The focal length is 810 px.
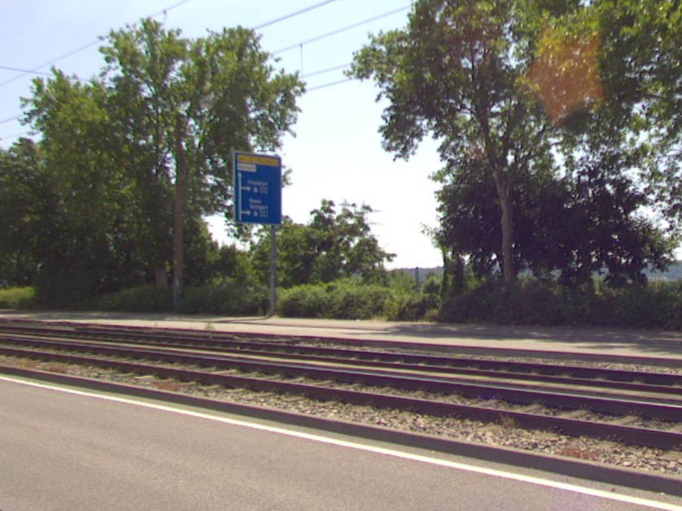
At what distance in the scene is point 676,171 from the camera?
28.7 m

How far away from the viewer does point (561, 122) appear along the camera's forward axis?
101 ft

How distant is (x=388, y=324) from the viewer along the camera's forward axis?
3418cm

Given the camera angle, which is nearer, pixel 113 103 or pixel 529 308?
pixel 529 308

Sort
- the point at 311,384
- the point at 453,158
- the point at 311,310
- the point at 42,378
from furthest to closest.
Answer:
the point at 311,310, the point at 453,158, the point at 42,378, the point at 311,384

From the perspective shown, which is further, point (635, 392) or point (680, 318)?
point (680, 318)

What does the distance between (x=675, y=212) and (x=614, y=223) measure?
2254 mm

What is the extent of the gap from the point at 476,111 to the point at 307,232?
21.6m

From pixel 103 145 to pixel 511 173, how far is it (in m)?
28.4

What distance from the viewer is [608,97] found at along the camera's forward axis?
83.8 ft

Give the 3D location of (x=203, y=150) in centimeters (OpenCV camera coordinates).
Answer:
(-813, -621, 5131)

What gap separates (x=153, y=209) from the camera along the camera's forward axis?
49.6 metres

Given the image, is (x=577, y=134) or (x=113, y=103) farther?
(x=113, y=103)

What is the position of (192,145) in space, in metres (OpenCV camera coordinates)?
(-8.48, -6.33, 49.72)

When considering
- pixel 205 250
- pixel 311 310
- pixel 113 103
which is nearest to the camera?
pixel 311 310

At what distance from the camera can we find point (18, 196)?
189 ft

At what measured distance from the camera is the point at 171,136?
5639 centimetres

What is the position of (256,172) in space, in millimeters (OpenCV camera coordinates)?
(-3961, -3989, 41023)

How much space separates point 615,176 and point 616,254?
18.3 feet

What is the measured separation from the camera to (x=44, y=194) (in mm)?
59440

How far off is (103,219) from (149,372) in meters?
43.7

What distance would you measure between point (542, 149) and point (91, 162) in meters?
31.4

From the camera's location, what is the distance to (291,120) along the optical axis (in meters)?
51.8
